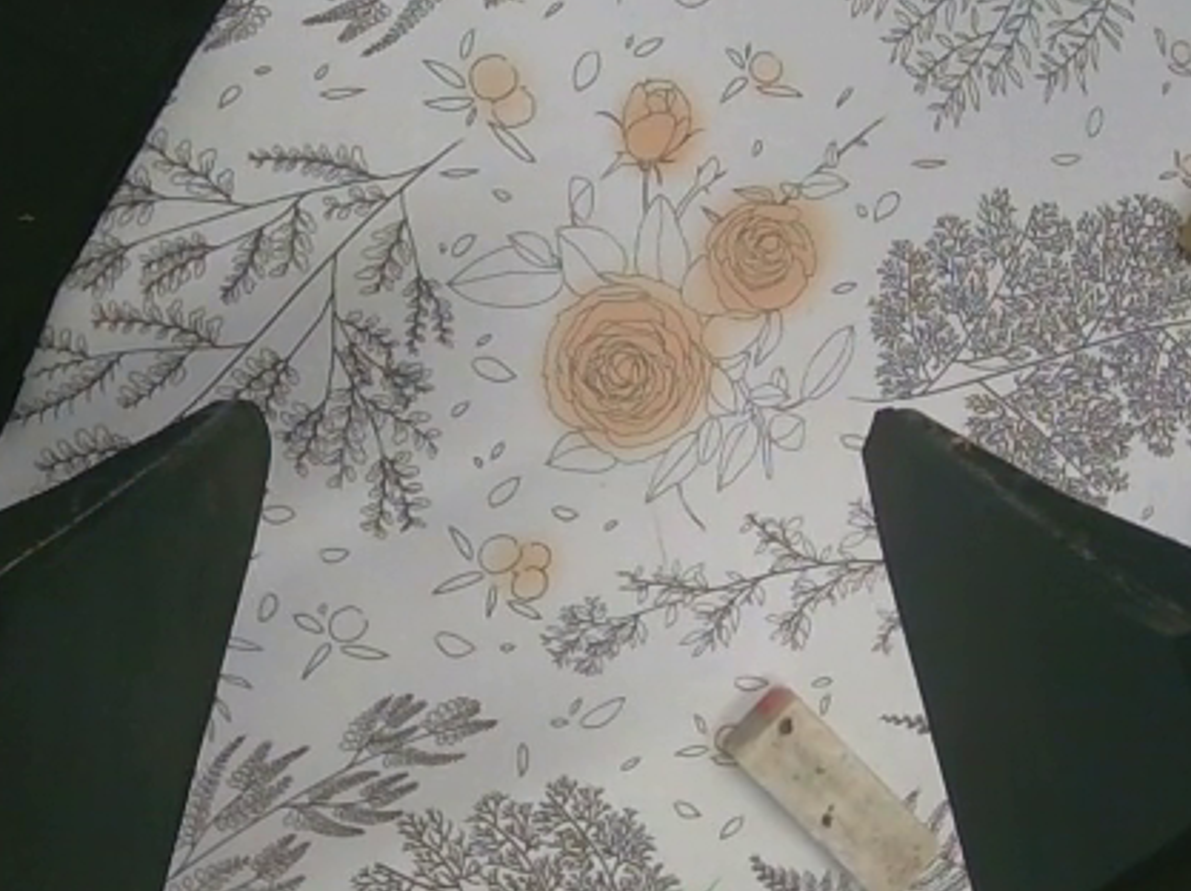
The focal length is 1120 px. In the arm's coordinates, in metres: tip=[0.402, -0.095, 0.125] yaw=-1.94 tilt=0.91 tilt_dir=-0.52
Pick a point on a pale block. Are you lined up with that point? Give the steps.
Pale block: pixel (784, 743)
Spot straight below the gripper: (479, 383)
Gap right in the picture ≈ 0.069 m
Gap up in the picture ≈ -0.082 m
Picture right, in the arm's axes = (cos(yaw), sin(yaw)) = (cos(-1.94), sin(-1.94)) = (-0.361, -0.933)
Picture up, in the arm's axes = (-sin(yaw), cos(yaw)) = (0.933, -0.361)
Move = gap right × picture right + gap up × picture up = 0.069 × (-0.361, -0.933) + (-0.082) × (0.933, -0.361) = (-0.101, -0.035) m
Target = tip + move = (0.402, -0.095) + (-0.101, -0.035) = (0.301, -0.130) m
Length of the move = √((-0.101)² + (-0.035)²) = 0.107 m
Lined up (within 0.02 m)? 0.107 ≥ 0.02, so no
